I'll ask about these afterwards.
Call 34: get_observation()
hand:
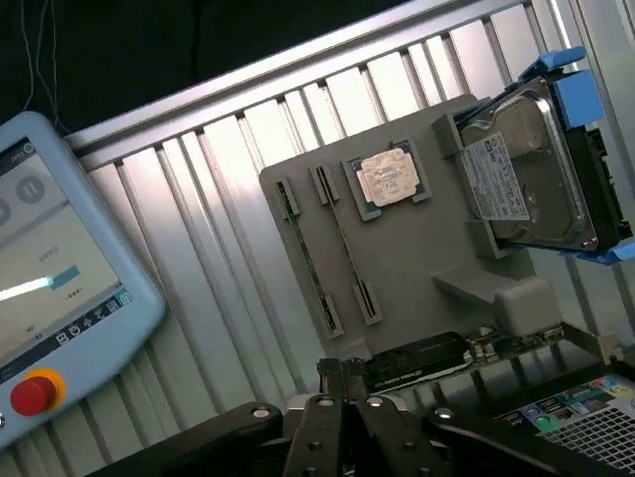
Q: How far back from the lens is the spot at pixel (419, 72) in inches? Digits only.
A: 14.0
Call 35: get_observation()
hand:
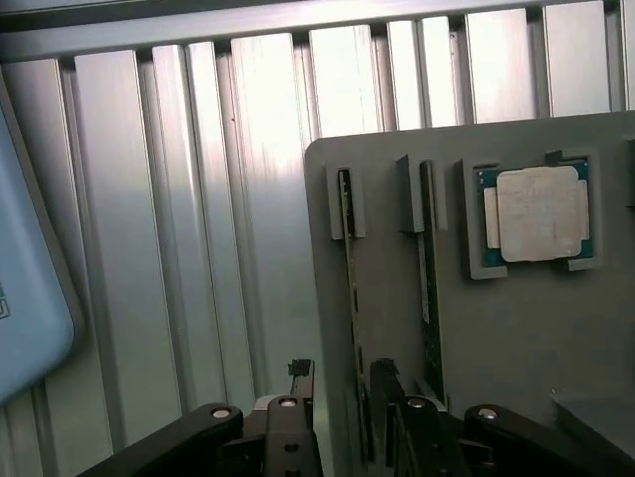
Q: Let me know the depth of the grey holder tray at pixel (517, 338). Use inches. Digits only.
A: 7.8
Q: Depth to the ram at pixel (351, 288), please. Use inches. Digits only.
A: 7.2
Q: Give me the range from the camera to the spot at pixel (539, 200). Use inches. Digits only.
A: 7.2
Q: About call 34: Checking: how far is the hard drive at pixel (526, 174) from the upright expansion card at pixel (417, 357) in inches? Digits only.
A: 6.0
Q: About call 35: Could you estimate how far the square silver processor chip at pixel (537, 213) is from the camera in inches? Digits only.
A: 7.2
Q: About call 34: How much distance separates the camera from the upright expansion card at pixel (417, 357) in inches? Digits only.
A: 11.9
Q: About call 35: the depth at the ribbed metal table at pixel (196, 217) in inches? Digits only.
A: 7.8
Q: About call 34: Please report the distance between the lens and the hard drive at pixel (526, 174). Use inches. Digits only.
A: 9.7
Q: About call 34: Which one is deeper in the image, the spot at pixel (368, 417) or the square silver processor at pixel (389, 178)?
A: square silver processor at pixel (389, 178)
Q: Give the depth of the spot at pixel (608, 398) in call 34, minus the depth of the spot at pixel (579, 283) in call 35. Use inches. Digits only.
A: 5.0
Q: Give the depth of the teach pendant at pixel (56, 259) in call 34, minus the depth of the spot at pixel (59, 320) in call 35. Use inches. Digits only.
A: 6.2
